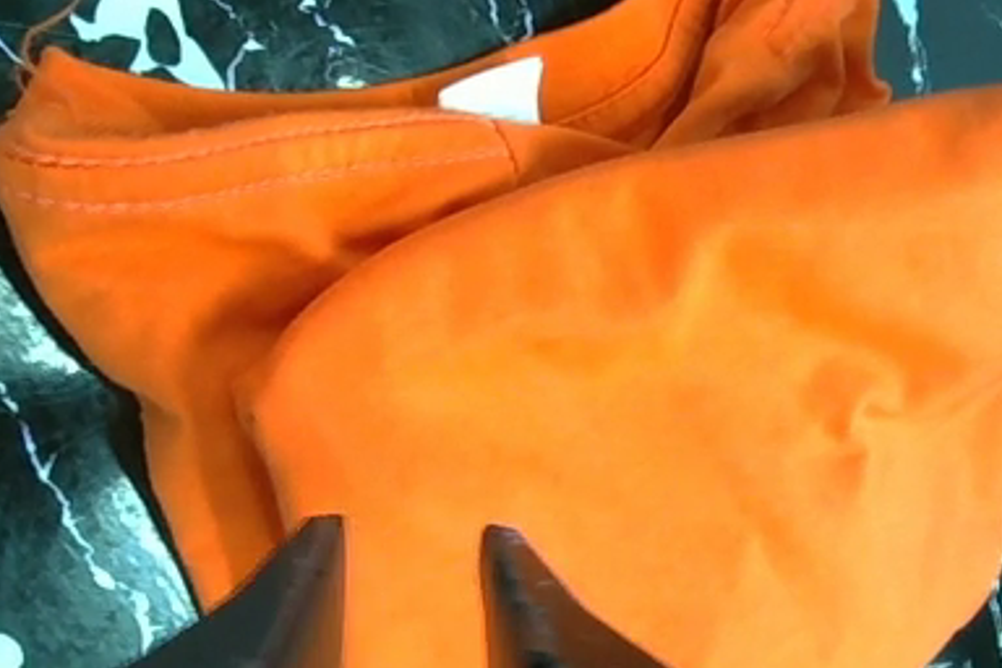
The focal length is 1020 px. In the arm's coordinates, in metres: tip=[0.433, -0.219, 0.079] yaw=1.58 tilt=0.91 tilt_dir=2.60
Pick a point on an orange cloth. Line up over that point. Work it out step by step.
Orange cloth: pixel (711, 332)
Where the gripper would land: (301, 508)
Gap right in the picture ~ 0.090 m
Gap up in the picture ~ 0.030 m
Picture right, in the arm's axes = (cos(yaw), sin(yaw)) = (cos(1.58), sin(1.58)) = (-0.009, 1.000)
Picture up, in the arm's axes = (-sin(yaw), cos(yaw)) = (-1.000, -0.009)
Move = gap right * picture right + gap up * picture up = 0.090 * (-0.009, 1.000) + 0.030 * (-1.000, -0.009) = (-0.031, 0.090) m
Goal = tip + move = (0.433, -0.219) + (-0.031, 0.090) = (0.402, -0.129) m
Length of the move = sqrt((-0.031)**2 + 0.090**2) = 0.095 m
Lined up to begin with (within 0.02 m)? 0.095 >= 0.02, so no
